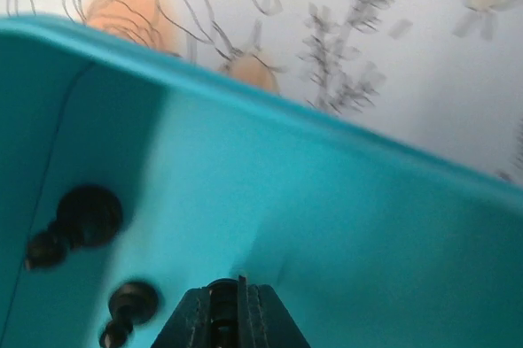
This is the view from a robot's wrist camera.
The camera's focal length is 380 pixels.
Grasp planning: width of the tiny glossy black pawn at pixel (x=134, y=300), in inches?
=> 0.4 in
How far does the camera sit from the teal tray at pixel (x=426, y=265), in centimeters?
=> 11.2 cm
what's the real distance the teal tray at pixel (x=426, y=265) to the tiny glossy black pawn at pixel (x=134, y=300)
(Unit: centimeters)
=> 8.8 cm
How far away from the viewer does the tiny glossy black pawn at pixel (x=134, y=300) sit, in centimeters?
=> 11.5 cm
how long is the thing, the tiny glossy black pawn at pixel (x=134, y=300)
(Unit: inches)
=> 0.9 in
